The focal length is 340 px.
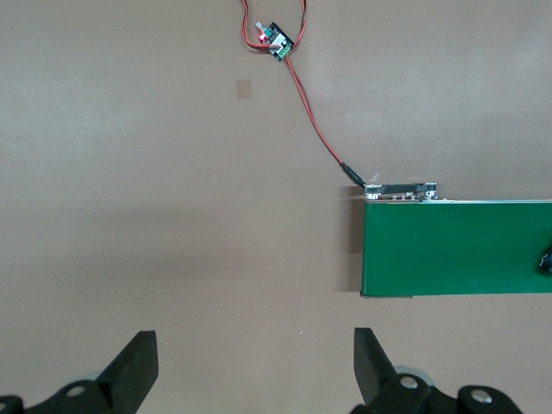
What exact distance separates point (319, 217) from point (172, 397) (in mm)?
445

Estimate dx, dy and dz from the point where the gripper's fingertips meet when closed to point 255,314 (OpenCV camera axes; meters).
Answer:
(-0.031, 0.126, 0.442)

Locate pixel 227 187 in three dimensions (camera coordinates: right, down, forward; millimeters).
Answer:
(-87, -39, 565)

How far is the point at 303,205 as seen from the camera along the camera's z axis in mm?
572

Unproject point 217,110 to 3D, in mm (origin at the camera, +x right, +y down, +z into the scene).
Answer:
(-99, -162, 542)

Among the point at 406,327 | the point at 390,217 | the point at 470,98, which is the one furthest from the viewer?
the point at 406,327

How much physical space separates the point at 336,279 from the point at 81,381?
52.0cm

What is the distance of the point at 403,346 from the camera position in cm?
62.1

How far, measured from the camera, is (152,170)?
0.558 metres

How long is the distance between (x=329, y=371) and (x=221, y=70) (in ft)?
1.865

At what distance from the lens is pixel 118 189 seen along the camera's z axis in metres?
0.563

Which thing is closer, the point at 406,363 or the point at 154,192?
the point at 154,192

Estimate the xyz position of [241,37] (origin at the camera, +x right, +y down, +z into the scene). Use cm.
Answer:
(-5.9, -27.2, 52.2)

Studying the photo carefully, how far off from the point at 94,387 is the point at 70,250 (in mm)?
566

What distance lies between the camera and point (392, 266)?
0.520 metres

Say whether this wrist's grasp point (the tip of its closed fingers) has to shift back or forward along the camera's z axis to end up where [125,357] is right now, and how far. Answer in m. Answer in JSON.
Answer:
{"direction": "back", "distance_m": 0.040}

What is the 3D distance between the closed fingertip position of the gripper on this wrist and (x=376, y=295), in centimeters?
40.5

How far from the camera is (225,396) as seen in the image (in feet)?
2.088

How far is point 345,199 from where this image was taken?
0.570 meters

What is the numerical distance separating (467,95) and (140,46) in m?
0.531

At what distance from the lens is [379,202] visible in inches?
19.83

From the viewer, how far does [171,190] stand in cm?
56.5

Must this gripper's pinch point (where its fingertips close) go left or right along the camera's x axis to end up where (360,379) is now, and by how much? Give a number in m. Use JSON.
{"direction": "right", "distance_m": 0.045}

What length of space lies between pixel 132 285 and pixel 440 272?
20.48 inches

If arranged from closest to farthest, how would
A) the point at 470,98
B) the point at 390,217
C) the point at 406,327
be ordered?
the point at 390,217
the point at 470,98
the point at 406,327

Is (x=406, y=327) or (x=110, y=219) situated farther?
(x=406, y=327)
